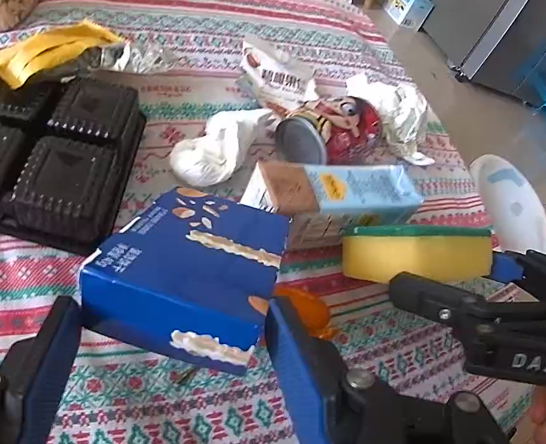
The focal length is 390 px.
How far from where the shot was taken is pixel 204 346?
0.349ft

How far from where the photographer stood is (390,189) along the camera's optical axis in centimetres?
24.7

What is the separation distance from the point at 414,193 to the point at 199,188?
0.145 meters

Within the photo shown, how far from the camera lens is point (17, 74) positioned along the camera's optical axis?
0.584 feet

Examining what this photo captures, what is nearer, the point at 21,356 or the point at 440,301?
the point at 21,356

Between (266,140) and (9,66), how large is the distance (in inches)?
7.49

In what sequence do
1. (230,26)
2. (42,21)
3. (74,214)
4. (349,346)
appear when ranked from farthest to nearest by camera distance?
(230,26)
(42,21)
(349,346)
(74,214)

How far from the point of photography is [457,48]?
51.99 inches

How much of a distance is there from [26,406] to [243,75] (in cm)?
29.9

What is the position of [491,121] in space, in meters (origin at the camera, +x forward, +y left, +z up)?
(1.307, -0.873, 0.359)

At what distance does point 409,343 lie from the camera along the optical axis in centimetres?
25.5

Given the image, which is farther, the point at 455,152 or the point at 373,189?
the point at 455,152

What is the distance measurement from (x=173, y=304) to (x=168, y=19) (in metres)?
0.320

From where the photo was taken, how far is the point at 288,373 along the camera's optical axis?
9.3cm

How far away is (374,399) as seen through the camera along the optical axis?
73 millimetres

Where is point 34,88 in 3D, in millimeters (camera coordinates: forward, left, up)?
(192, 140, 82)

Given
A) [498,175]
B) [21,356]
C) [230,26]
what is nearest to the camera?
[21,356]

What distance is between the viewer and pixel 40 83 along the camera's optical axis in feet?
0.639

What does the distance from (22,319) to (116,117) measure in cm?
12.5

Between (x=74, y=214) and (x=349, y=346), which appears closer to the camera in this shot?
(x=74, y=214)

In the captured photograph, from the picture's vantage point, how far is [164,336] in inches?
4.12

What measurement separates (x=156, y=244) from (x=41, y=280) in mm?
100

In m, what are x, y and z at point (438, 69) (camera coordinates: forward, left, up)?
(1.321, -0.665, 0.555)
